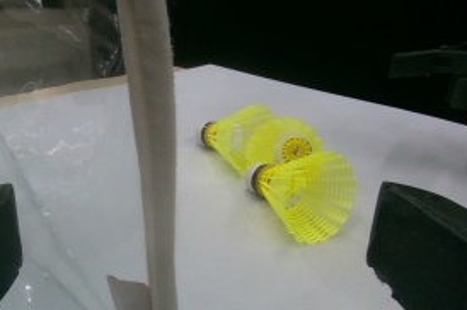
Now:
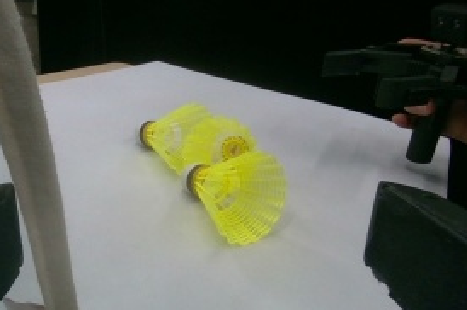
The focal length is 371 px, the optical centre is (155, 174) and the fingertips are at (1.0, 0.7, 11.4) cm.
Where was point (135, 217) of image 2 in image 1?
[202, 213]
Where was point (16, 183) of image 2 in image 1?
[141, 169]
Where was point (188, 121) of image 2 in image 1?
[250, 122]
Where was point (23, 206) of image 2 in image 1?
[143, 191]
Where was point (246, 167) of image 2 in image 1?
[313, 167]
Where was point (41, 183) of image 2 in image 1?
[163, 169]
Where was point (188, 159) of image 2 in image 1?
[250, 159]
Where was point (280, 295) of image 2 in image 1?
[351, 293]
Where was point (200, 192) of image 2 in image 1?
[265, 191]
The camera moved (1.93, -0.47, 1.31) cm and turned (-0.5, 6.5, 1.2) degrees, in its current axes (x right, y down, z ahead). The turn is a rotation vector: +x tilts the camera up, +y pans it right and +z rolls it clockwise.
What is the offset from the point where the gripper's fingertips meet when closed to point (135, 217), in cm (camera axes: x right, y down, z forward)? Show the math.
Same point in image 1: (202, 213)
Lens distortion: small
Corrected for the turn = (202, 213) rotated by (0.5, -6.5, -1.2) degrees = (160, 209)
Parallax in x = 160 - 135 = 25 px
Pixels from centre = 160 - 155 = 5 px
Depth = (focal length * move right - pixels from centre * move ahead) / parallax = (371 * 1.93 - 5 * 1.31) / 25 = (716.03 - 6.55) / 25 = 709.48 / 25 = 28.4 cm
Right of the camera = (x - centre x) * depth / focal length = (135 - 155) * 28.4 / 371 = -1.5 cm
Down from the camera = (y - centre y) * depth / focal length = (217 - 174) * 28.4 / 371 = 3.3 cm
From the fingertips = (right, down, depth) - fingertips = (-1.5, 3.3, 28.4) - (1.0, 0.7, 11.4) = (-2.5, 2.6, 17.0) cm
Would closing now pinch that exact spot? no
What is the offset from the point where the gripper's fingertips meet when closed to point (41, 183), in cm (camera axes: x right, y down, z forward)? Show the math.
Same point in image 1: (163, 169)
Lens distortion: small
Corrected for the turn = (163, 169) rotated by (0.5, -6.5, -1.2) degrees = (121, 166)
Parallax in x = 121 - 41 = 80 px
Pixels from centre = 121 - 155 = -34 px
Depth = (focal length * move right - pixels from centre * move ahead) / parallax = (371 * 1.93 - (-34) * 1.31) / 80 = (716.03 - (-44.54)) / 80 = 760.57 / 80 = 9.5 cm
Right of the camera = (x - centre x) * depth / focal length = (41 - 155) * 9.5 / 371 = -2.9 cm
Down from the camera = (y - centre y) * depth / focal length = (183 - 174) * 9.5 / 371 = 0.2 cm
From the fingertips = (right, down, depth) - fingertips = (-2.9, 0.2, 9.5) - (1.0, 0.7, 11.4) = (-3.9, -0.5, -1.9) cm
Would closing now pinch that exact spot? maybe
